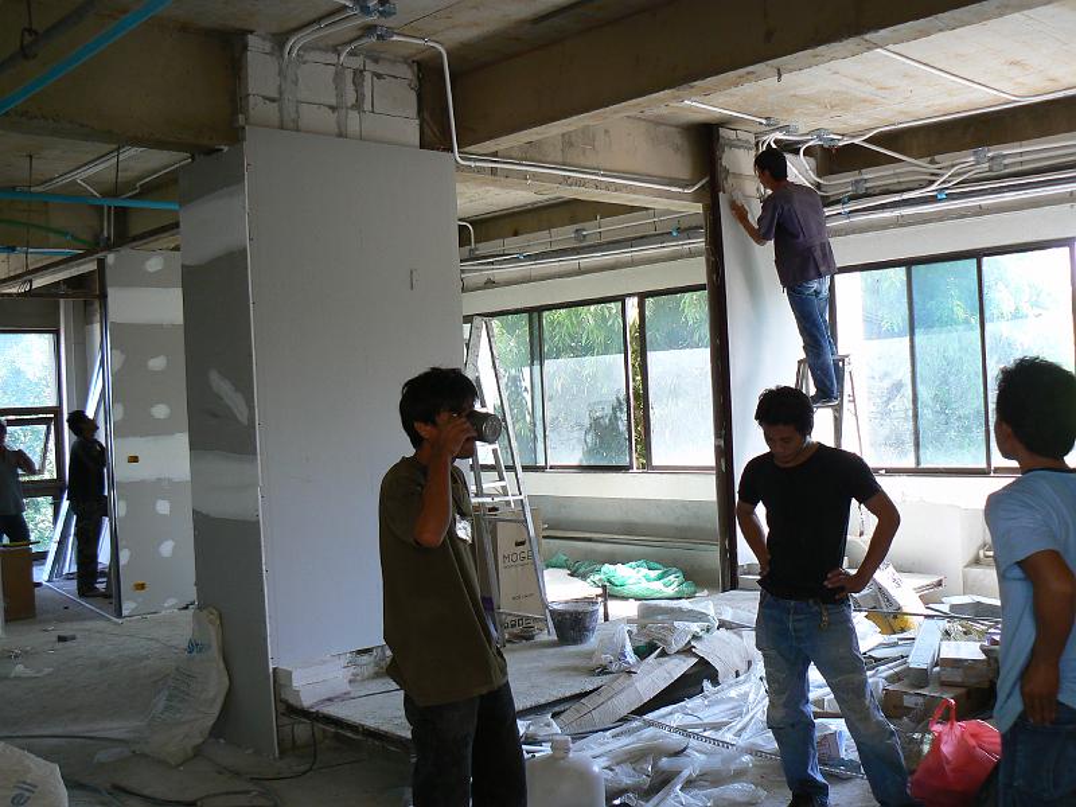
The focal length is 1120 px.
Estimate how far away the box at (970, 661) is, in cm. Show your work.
Edges: (937, 664), (995, 664)
Real size ~ 26.8 cm
Apparent size = 995 - 937 = 58 px
Depth = focal length * real size / apparent size = 1120 * 26.8 / 58 = 517.5 cm
